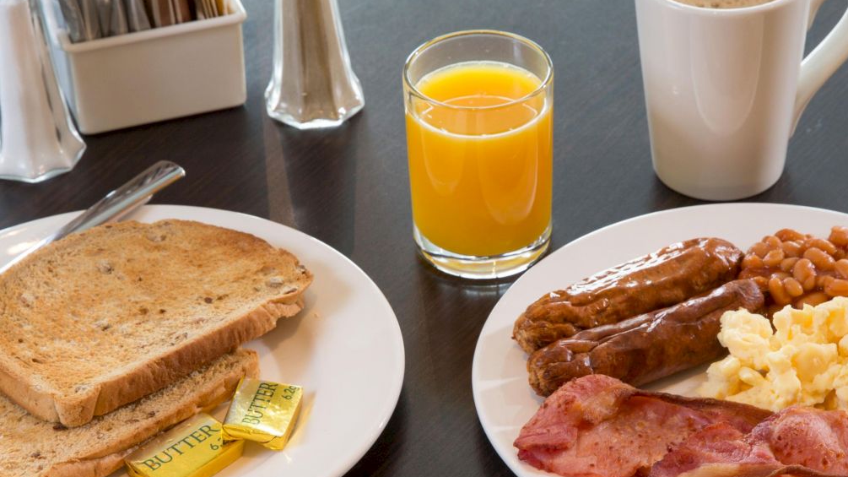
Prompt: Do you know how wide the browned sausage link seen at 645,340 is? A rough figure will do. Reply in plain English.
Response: The true width of the browned sausage link seen at 645,340 is 26 mm.

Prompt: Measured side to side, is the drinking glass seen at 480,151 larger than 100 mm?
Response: Nope

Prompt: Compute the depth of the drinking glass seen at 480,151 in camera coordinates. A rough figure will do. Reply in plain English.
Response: The camera is separated from the drinking glass seen at 480,151 by 755 mm.

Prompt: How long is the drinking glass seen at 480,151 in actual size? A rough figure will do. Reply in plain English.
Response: Along its longest axis, the drinking glass seen at 480,151 measures 105 mm.

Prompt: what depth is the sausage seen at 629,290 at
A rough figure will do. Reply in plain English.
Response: As far as I can tell, the sausage seen at 629,290 is 736 mm from the camera.

